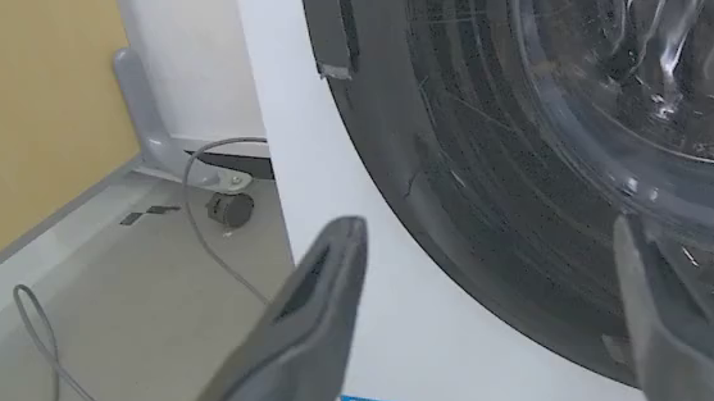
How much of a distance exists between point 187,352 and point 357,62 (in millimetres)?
604

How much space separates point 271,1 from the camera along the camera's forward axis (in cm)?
35.4

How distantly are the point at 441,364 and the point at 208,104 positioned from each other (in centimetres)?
76.5

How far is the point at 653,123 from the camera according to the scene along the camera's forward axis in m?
0.344

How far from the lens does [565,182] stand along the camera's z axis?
0.346 m

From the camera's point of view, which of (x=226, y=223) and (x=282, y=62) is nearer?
(x=282, y=62)

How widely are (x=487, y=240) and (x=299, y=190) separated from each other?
0.438 feet

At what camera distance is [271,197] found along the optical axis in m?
1.103

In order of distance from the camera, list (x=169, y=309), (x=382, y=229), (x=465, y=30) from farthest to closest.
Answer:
(x=169, y=309) > (x=382, y=229) > (x=465, y=30)

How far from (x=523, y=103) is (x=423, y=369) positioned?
23.7 centimetres

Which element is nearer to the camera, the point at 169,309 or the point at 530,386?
the point at 530,386

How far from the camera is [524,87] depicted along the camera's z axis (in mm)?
334

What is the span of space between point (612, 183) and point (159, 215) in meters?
0.895

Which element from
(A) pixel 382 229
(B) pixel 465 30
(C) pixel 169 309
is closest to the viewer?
(B) pixel 465 30

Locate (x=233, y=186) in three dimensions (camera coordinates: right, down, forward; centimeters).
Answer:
(-19.0, -2.3, 106.4)

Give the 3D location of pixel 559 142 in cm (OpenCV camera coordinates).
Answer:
(11.4, -3.3, 34.6)

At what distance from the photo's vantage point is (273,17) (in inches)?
14.13

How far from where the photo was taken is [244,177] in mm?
1071

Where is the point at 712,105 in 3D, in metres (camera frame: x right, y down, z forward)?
(0.204, -0.056, 0.333)

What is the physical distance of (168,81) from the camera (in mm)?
1115

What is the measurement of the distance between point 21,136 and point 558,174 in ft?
2.654

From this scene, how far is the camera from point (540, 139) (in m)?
0.343

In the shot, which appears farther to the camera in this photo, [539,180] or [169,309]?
[169,309]
